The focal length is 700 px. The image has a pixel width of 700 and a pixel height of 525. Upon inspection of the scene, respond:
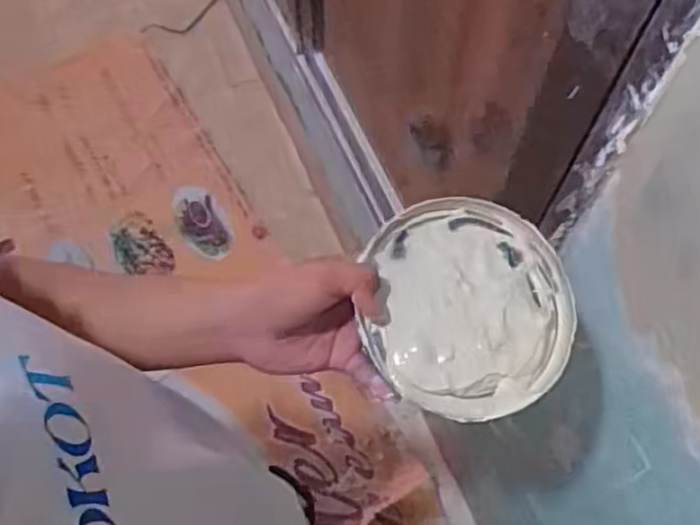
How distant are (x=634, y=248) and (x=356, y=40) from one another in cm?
165.5

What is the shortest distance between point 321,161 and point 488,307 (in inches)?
48.53

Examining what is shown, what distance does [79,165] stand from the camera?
1.715m

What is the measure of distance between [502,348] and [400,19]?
1.678 meters

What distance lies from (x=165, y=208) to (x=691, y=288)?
4.519 feet

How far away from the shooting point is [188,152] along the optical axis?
1.749m

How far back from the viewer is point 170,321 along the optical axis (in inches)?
18.40

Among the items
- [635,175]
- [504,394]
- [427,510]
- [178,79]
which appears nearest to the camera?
[504,394]

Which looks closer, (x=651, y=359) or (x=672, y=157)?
(x=672, y=157)

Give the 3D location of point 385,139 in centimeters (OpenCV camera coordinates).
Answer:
(10.5, -36.4, 207.6)

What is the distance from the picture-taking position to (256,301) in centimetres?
45.0

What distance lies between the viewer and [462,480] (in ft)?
4.586

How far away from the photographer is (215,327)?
1.500 ft

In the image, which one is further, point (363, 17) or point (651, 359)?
point (363, 17)

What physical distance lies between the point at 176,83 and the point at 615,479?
1517 millimetres

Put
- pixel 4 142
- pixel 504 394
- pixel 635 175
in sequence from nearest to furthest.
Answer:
1. pixel 504 394
2. pixel 635 175
3. pixel 4 142

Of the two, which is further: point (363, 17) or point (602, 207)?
point (363, 17)

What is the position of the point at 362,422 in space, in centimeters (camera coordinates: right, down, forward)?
(2.6, 33.9, 148.5)

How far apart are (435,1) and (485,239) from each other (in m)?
1.509

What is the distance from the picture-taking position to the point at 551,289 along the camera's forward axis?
1.631ft

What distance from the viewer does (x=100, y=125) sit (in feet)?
5.738

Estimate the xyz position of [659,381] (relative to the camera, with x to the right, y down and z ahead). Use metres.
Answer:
(0.257, 0.099, 0.583)

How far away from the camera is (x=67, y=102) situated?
5.908ft
